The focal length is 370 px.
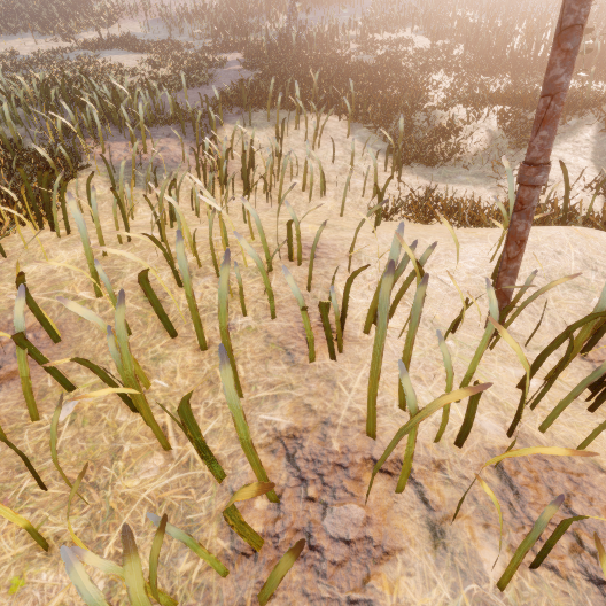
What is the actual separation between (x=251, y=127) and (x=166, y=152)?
2468mm

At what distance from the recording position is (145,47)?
19.6 m

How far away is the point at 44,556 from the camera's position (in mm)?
2063

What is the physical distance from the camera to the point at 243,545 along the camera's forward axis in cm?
190

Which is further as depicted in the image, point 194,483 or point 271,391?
point 271,391

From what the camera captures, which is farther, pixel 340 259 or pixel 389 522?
pixel 340 259

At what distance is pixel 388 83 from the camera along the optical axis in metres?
12.6

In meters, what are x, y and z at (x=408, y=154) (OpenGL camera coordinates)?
(2.50, 3.55, -8.69)

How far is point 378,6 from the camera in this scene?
78.7ft

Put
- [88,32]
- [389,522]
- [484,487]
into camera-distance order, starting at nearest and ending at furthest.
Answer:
[484,487], [389,522], [88,32]

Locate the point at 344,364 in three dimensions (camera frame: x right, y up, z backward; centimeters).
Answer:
(33, -48, -290)

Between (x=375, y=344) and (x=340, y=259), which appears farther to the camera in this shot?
(x=340, y=259)

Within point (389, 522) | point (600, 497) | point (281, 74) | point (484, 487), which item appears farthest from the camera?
point (281, 74)

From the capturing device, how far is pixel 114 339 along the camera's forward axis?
8.00ft

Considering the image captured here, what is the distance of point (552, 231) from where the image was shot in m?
4.81

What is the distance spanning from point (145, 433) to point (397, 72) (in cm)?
1555

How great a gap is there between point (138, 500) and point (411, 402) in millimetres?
1742

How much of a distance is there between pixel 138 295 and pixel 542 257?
4.66 m

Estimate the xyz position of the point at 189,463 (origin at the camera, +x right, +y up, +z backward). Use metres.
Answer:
(-0.72, -1.02, -2.37)

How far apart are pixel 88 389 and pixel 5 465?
70 cm

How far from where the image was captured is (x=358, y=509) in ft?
6.40

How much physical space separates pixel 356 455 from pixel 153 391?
1.69m

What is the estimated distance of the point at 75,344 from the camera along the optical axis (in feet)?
11.3
